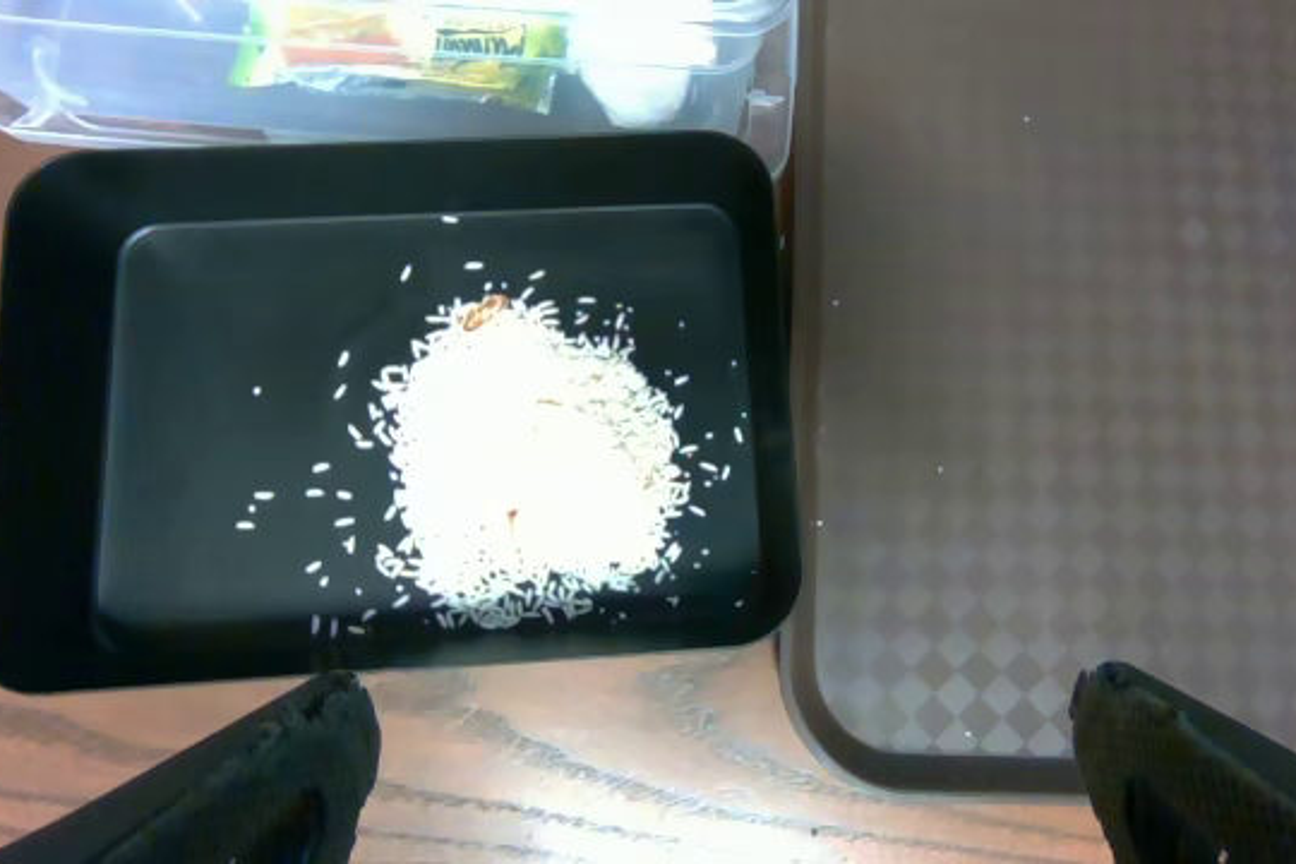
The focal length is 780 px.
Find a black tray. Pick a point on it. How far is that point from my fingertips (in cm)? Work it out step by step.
Where the fingertips would meet: pixel (711, 709), depth ≈ 9.5 cm
Black tray: pixel (54, 433), depth ≈ 27.6 cm
Forward = object depth - fingertip depth = 27.6 - 9.5 = 18.1 cm
Right of the fingertips ≈ -23.8 cm
Down from the fingertips ≈ -3.4 cm
Total distance = sqrt(forward^2 + right^2 + down^2) = sqrt(18.1^2 + (-23.8)^2 + (-3.4)^2) = 30.1 cm
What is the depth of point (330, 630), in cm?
28.9
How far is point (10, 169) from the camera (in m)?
0.316
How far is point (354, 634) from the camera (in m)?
0.288
